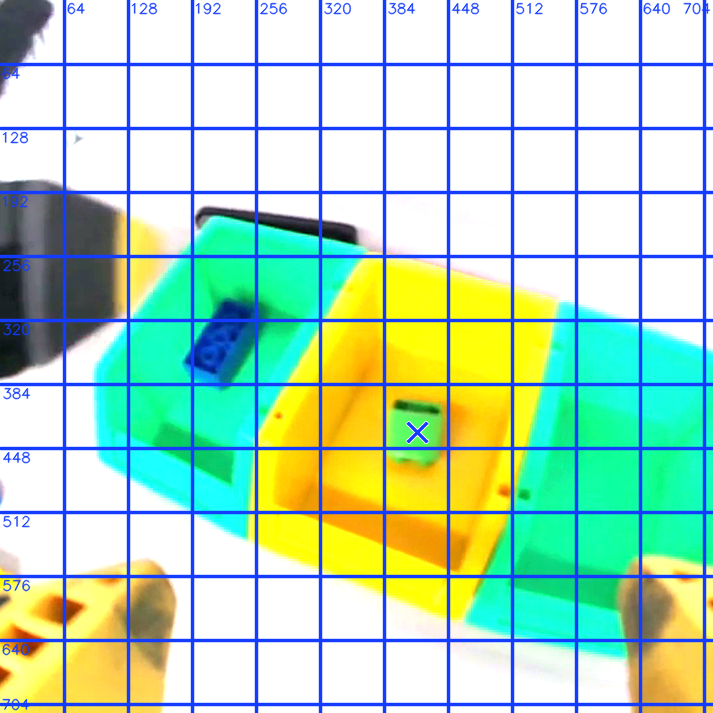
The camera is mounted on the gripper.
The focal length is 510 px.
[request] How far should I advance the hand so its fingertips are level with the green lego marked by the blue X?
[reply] The green lego marked by the blue X is 18.3 cm ahead.
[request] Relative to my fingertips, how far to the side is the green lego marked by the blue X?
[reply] Should be 0.7 cm right.
